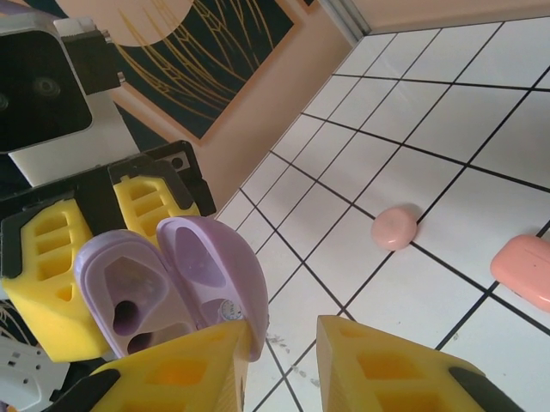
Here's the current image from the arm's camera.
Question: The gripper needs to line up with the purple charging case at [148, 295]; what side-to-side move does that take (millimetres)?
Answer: 35 mm left

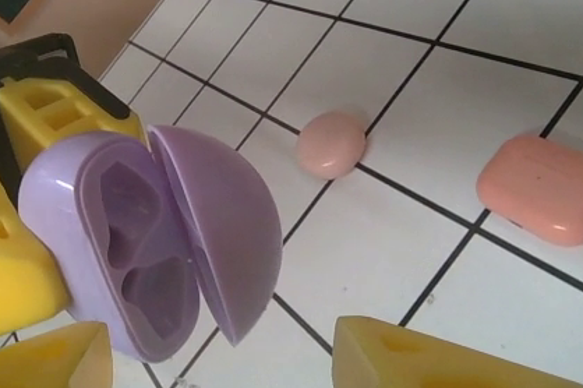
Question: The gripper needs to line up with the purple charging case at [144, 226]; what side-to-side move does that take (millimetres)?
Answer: 15 mm left

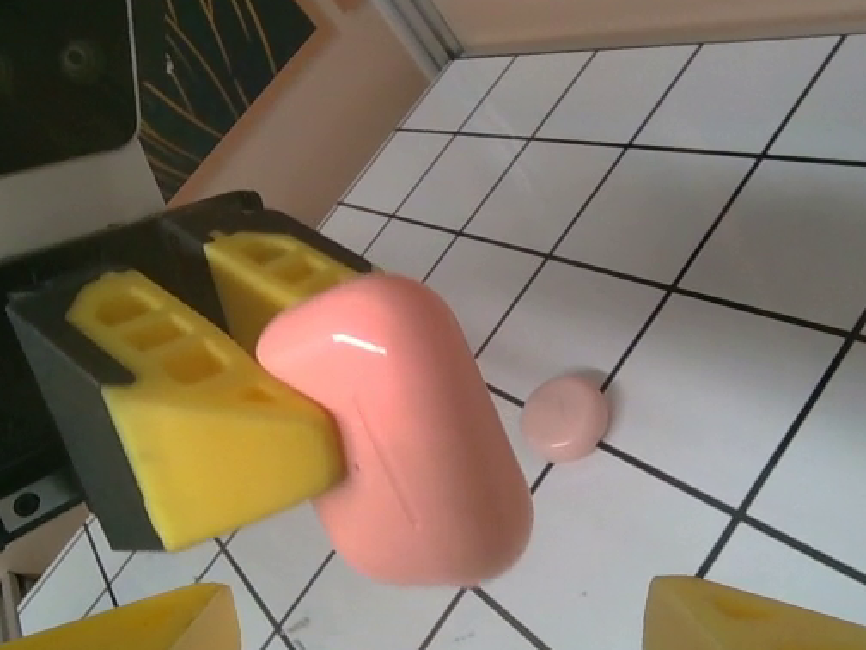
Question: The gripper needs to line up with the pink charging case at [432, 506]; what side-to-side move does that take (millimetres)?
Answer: 1 mm left

